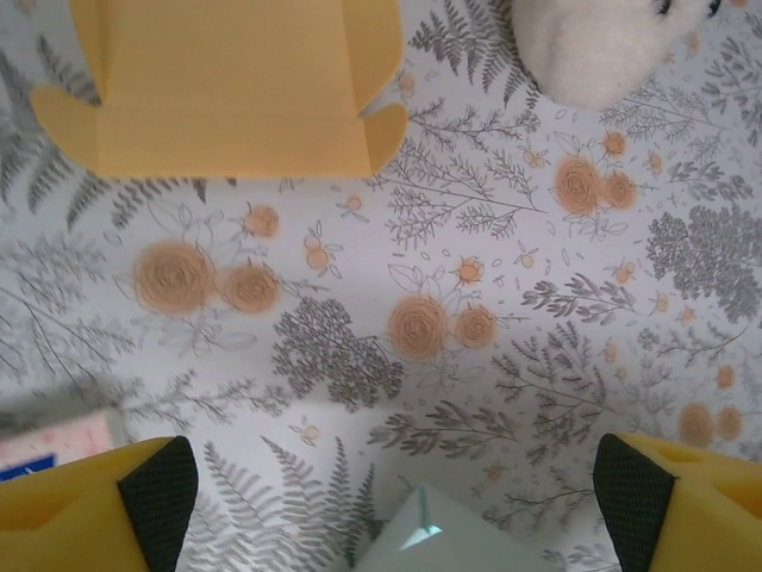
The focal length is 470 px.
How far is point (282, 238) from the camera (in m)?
0.274
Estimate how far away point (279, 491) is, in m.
0.261
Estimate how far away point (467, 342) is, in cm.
31.0
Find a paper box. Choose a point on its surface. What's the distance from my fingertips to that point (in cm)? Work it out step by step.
Where the fingertips would meet: at (393, 456), depth ≈ 9.4 cm
Paper box: at (218, 88), depth ≈ 26.1 cm
Forward = object depth - fingertip depth = 26.1 - 9.4 = 16.7 cm
Right of the fingertips ≈ -9.6 cm
Down from the fingertips ≈ -14.6 cm
Distance = √(forward² + right² + down²) = √(16.7² + (-9.6)² + (-14.6)²) = 24.2 cm
